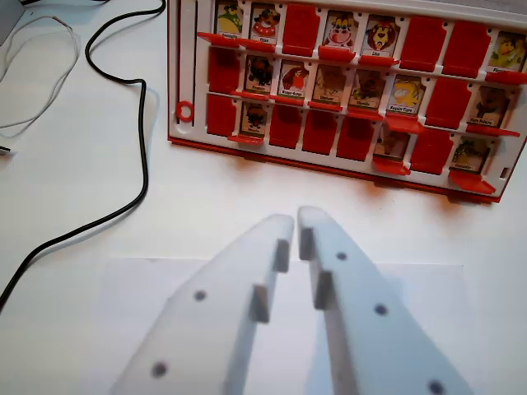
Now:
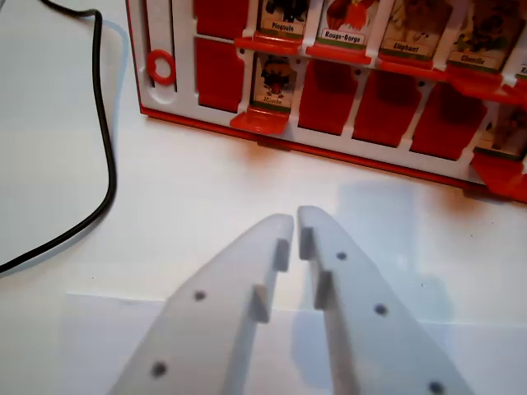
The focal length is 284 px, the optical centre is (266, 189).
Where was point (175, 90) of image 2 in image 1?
[192, 125]
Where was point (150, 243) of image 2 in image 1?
[170, 222]
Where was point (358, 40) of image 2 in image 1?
[300, 95]
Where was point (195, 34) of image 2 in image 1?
[207, 92]
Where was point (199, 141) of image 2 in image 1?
[206, 157]
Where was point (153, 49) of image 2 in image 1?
[181, 100]
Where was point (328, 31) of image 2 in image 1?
[283, 90]
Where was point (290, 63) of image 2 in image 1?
[263, 107]
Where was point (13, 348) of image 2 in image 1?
[61, 298]
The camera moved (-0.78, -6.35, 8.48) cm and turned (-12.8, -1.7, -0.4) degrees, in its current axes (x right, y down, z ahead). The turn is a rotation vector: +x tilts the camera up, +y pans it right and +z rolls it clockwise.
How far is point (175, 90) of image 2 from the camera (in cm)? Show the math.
Same point in image 1: (192, 125)
Lens distortion: small
With the camera's turn undone = (192, 125) rotated by (12.8, 1.7, 0.4) degrees = (196, 54)
Shift in y = 54 − 90 = -36 px
Pixels from centre = 54 − 189 = -135 px
Depth = (focal length × move down − pixels from centre × move ahead) / shift = (284 × (-6.35) − (-135) × 8.48) / (-36) = (-1803.4 − (-1144.8)) / (-36) = -658.6 / (-36) = 18.3 cm
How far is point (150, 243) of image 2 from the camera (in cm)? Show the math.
Same point in image 1: (170, 222)
Lens distortion: small
With the camera's turn undone = (170, 222) rotated by (12.8, 1.7, 0.4) degrees = (179, 158)
Shift in y = 158 − 243 = -85 px
Pixels from centre = 158 − 189 = -31 px
Depth = (focal length × move down − pixels from centre × move ahead) / shift = (284 × (-6.35) − (-31) × 8.48) / (-85) = (-1803.4 − (-262.88)) / (-85) = -1540.52 / (-85) = 18.1 cm
